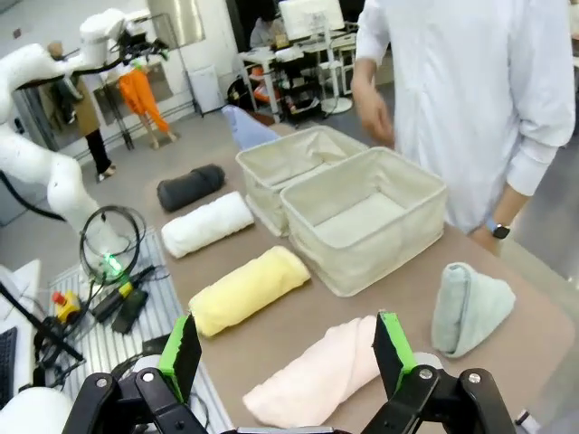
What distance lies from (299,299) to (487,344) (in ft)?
1.170

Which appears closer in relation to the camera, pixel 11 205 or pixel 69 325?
pixel 69 325

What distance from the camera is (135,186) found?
9.648ft

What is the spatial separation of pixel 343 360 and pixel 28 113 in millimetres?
4257

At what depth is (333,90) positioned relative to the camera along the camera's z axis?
3.453 metres

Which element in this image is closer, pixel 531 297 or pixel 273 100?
pixel 531 297

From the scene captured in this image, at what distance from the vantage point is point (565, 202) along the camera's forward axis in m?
1.798

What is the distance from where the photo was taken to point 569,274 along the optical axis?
1.390 metres

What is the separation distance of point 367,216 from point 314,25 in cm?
283.9

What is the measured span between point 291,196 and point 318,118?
9.316 ft

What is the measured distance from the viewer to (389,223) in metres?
0.533

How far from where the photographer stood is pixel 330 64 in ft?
9.877

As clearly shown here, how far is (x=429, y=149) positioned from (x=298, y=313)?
1.550 feet

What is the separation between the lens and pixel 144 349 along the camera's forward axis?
72.6cm

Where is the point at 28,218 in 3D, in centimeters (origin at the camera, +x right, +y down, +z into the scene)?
(-316.0, -6.5, 307.6)

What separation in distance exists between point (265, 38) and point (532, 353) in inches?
146.40

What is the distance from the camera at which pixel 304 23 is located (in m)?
2.779

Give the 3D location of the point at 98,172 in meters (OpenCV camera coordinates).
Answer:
(-2.099, -0.563, 3.146)

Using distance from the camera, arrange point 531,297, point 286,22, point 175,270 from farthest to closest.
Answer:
point 286,22 > point 175,270 > point 531,297

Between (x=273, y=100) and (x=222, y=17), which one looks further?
(x=222, y=17)

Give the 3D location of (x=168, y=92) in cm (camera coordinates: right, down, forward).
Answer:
(-158.7, -171.5, 386.9)

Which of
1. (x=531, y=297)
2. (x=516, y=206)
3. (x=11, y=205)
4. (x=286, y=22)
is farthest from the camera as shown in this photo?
(x=11, y=205)

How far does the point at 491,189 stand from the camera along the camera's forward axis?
0.631 m
